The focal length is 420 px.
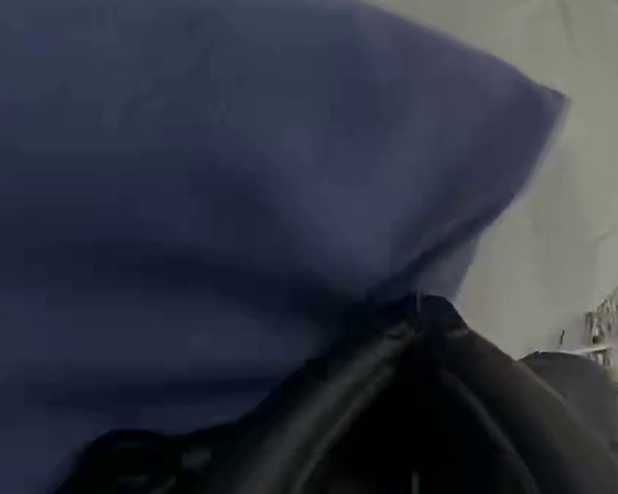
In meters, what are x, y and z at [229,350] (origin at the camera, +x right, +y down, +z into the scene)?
(-0.023, 0.030, 0.118)

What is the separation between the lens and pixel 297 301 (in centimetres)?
12.7

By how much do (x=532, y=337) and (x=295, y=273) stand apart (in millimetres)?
187

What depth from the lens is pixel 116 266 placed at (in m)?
0.10

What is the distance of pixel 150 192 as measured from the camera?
10.5 cm

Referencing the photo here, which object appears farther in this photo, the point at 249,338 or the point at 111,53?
the point at 249,338

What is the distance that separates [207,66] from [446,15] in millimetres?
136

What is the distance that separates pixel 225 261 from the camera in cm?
11.6

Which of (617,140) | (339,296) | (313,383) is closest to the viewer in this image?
(313,383)

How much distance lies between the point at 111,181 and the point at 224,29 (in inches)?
2.10

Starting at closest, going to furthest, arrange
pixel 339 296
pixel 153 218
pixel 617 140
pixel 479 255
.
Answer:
pixel 153 218 → pixel 339 296 → pixel 479 255 → pixel 617 140

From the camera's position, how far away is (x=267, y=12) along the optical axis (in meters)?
0.11

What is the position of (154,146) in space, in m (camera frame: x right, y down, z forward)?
(-0.041, -0.023, 0.103)

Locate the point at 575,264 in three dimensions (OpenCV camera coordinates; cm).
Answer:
(19.7, 2.4, 27.3)

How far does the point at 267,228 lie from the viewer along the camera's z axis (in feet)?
0.39

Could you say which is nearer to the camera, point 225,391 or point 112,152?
point 112,152

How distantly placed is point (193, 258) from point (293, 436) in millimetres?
59

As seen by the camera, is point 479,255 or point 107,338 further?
point 479,255

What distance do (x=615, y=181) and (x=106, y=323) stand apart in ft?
1.46

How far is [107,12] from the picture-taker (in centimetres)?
9.2

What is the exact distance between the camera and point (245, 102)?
0.11 metres

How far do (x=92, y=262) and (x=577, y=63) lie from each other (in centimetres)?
39.5

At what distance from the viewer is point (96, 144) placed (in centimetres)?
9.5
